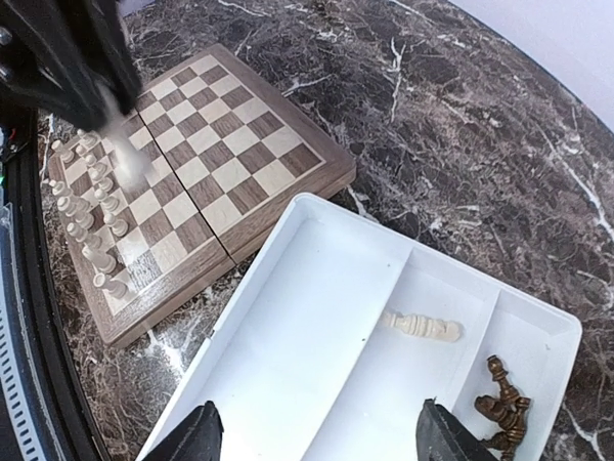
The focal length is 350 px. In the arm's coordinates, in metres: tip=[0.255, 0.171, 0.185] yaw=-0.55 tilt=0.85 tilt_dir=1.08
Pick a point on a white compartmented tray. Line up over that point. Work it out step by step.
White compartmented tray: at (317, 388)
Going straight down, the gripper lands at: (334, 401)
Error right in the image ≈ -0.013 m
Error up in the image ≈ 0.010 m
Image right, in the arm's axes = (cos(yaw), sin(yaw)) = (cos(-0.55), sin(-0.55)) = (0.853, -0.523)
Image up, in the arm's axes = (-sin(yaw), cos(yaw)) = (0.523, 0.853)
Move = error right × image right + error up × image up = -0.013 × (0.853, -0.523) + 0.010 × (0.523, 0.853) = (-0.006, 0.015) m
Goal = tip + move = (0.255, 0.171) + (-0.006, 0.015) = (0.249, 0.186) m
Distance to move = √((-0.006)² + 0.015²) = 0.016 m
Lined up already (within 0.02 m)? 0.016 < 0.02, so yes
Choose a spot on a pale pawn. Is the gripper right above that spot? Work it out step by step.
Pale pawn: at (100, 260)
Going straight down, the gripper lands at: (334, 401)
Error right in the image ≈ -0.205 m
Error up in the image ≈ 0.105 m
Image right, in the arm's axes = (cos(yaw), sin(yaw)) = (cos(-0.55), sin(-0.55)) = (0.853, -0.523)
Image up, in the arm's axes = (-sin(yaw), cos(yaw)) = (0.523, 0.853)
Move = error right × image right + error up × image up = -0.205 × (0.853, -0.523) + 0.105 × (0.523, 0.853) = (-0.120, 0.197) m
Goal = tip + move = (0.255, 0.171) + (-0.120, 0.197) = (0.135, 0.368) m
Distance to move = √((-0.120)² + 0.197²) = 0.231 m
Lined up (within 0.02 m)? 0.231 ≥ 0.02, so no
